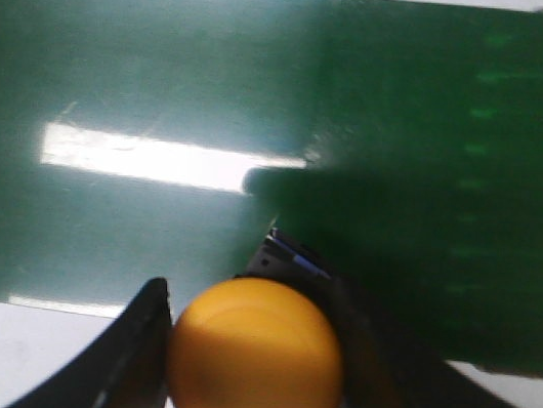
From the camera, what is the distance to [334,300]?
107 millimetres

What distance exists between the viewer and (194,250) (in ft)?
0.716

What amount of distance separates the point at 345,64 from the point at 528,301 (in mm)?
122

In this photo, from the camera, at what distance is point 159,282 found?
111mm

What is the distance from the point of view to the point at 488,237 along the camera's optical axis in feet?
0.698

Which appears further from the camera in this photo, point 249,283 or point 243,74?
point 243,74

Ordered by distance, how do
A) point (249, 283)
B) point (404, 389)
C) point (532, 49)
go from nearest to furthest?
point (404, 389), point (249, 283), point (532, 49)

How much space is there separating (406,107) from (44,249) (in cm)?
16.8

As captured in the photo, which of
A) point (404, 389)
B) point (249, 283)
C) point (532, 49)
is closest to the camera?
point (404, 389)

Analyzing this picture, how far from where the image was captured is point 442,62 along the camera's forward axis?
21.0 centimetres

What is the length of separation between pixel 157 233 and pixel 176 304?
32 millimetres

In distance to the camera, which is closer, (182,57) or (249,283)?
(249,283)

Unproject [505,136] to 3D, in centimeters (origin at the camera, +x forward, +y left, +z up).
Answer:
(21.0, -9.5, 2.7)

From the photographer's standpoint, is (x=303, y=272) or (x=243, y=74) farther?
(x=243, y=74)

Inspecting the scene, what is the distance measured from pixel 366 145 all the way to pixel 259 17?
70 mm

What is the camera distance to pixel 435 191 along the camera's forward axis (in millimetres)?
213

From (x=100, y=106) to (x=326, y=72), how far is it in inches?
3.89

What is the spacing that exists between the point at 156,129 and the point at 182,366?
0.140 metres

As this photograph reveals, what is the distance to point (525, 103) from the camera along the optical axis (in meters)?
0.209

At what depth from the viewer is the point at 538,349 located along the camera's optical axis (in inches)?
8.42

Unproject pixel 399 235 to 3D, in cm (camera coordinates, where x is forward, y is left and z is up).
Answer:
(21.4, -5.3, -1.3)

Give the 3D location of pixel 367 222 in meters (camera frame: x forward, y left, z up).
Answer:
(0.215, -0.040, -0.008)

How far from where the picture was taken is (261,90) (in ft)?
0.700
